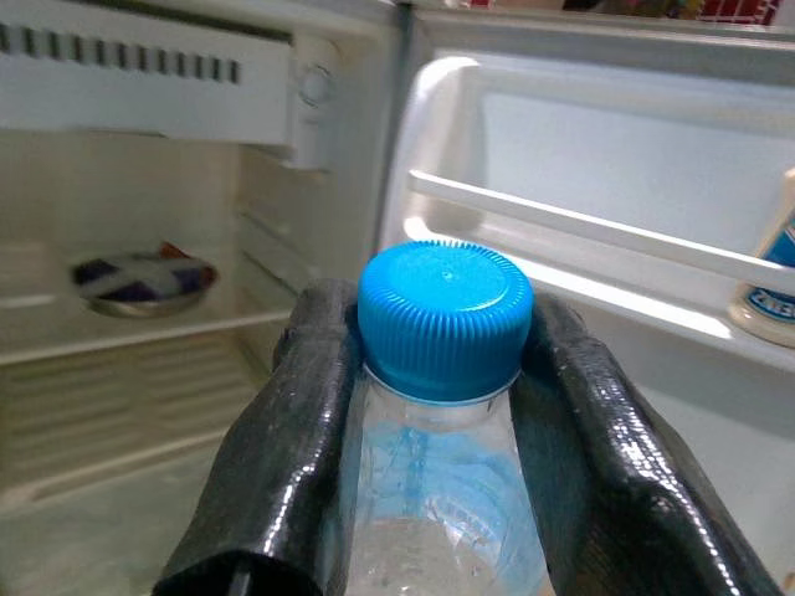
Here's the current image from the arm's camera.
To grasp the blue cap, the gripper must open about 3 cm.
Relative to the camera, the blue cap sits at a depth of 8 cm.
